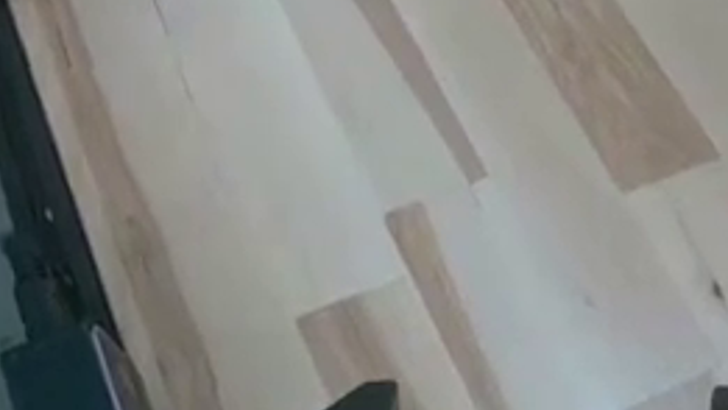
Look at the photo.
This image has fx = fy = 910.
Prompt: dist the surface at column 564, row 246 to the surface at column 556, row 330 (cm)? Roughly is fine. Number only.
Response: 3

Prompt: dist the surface at column 205, row 366 to the surface at column 595, row 246 (cm)? Roughly is fine. Number only.
Response: 14

Prompt: dist the surface at column 681, row 375 to the surface at column 495, row 112 (cm)? Roughly is fine. Number only.
Response: 12

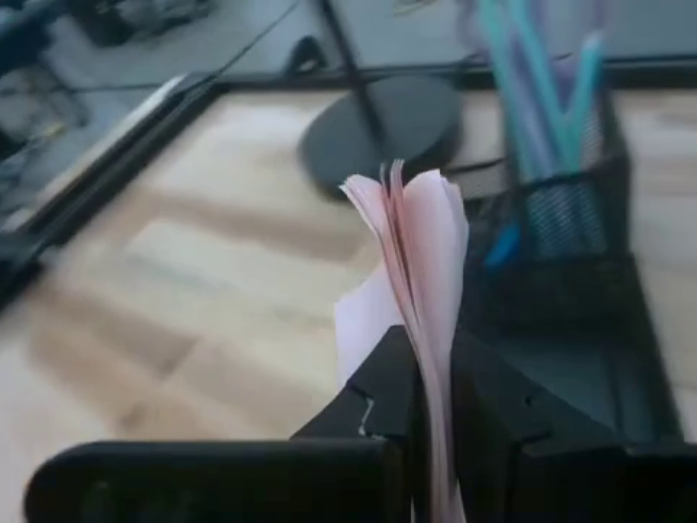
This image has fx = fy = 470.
Prompt: dist the surface at column 108, row 323 to the surface at column 421, row 307 (cm)? Roughly is fine. Number only.
Response: 41

Prompt: dist the surface at column 440, row 480 to the surface at column 452, row 376 (cm)? Roughly is fine. Number only.
Response: 2

Prompt: dist the surface at column 234, row 111 to the surface at column 562, row 384 (cm)? Roughly is fine. Number only.
Response: 54

